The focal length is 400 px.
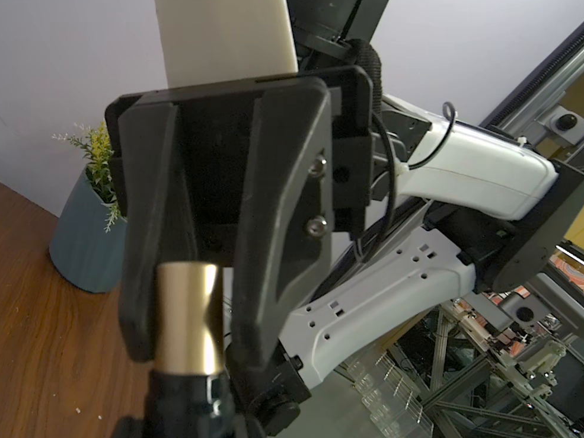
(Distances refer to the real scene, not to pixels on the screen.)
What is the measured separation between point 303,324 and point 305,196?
321mm

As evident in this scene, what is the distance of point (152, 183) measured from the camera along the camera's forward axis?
0.106 m

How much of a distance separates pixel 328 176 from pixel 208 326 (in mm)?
75

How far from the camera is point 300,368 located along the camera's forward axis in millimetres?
429

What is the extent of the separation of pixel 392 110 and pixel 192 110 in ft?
0.552

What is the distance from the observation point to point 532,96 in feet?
2.219

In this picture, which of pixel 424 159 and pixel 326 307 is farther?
pixel 326 307

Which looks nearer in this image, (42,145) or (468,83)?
(42,145)

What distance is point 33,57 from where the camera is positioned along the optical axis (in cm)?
45.9

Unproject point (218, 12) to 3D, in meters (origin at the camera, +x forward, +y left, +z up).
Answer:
(0.132, 0.025, 0.066)

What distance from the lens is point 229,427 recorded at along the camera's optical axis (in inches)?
3.42

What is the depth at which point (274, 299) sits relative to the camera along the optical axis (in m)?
0.099

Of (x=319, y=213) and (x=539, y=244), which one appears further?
(x=539, y=244)

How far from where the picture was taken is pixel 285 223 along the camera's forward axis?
0.104m

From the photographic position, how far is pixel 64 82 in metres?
0.485

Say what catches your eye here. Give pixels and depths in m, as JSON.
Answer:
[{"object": "black-and-gold lipstick", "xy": [190, 325], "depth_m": 0.086}]

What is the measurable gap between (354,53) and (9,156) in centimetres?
51.7

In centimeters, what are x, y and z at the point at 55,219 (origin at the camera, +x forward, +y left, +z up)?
(51.7, 34.2, -0.2)
